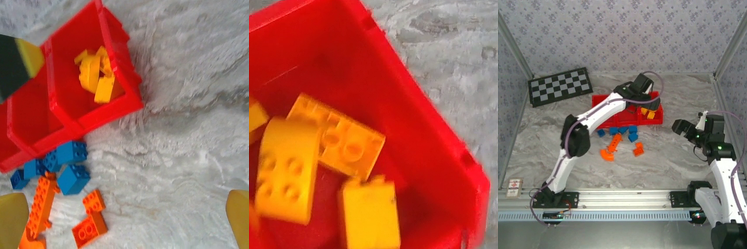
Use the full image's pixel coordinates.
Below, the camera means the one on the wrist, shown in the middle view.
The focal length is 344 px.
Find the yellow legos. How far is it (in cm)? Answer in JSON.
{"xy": [307, 170], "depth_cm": 19.8}
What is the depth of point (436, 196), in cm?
21.4
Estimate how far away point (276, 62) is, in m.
0.224
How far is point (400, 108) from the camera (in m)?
0.192
